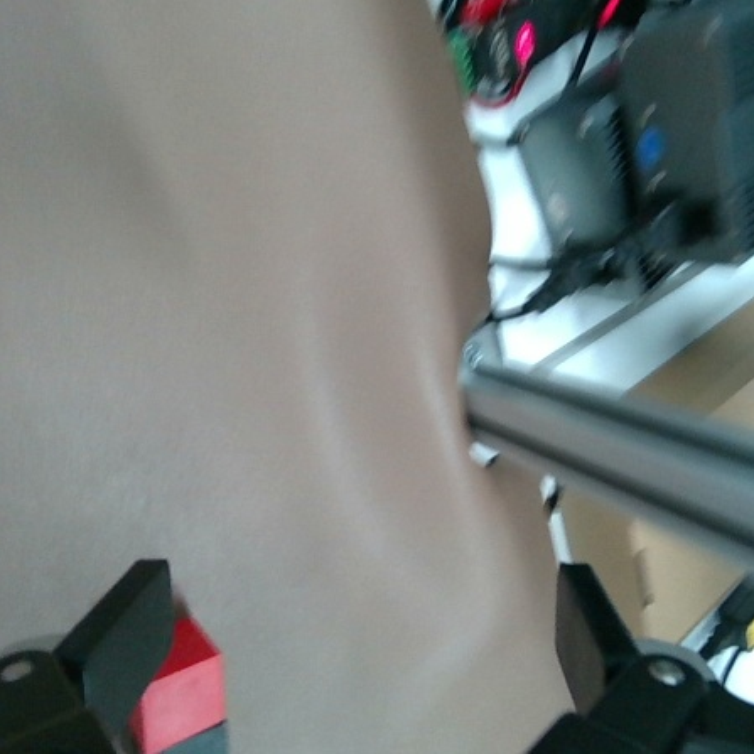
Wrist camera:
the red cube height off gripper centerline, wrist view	Down by 9.1 centimeters.
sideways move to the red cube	Left by 8.3 centimeters.
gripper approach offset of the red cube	9.8 centimeters.
